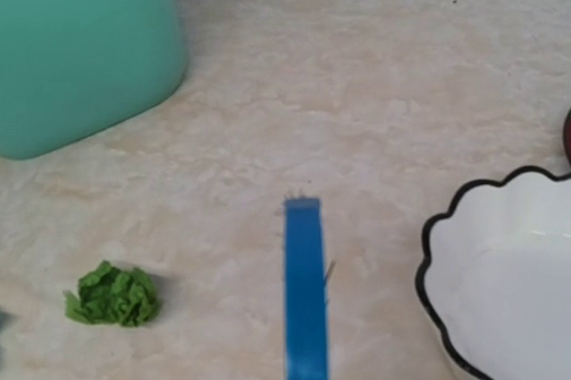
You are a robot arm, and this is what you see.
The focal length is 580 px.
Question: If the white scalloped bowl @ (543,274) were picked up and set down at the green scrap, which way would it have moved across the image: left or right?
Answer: left

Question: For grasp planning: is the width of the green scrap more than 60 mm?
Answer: no

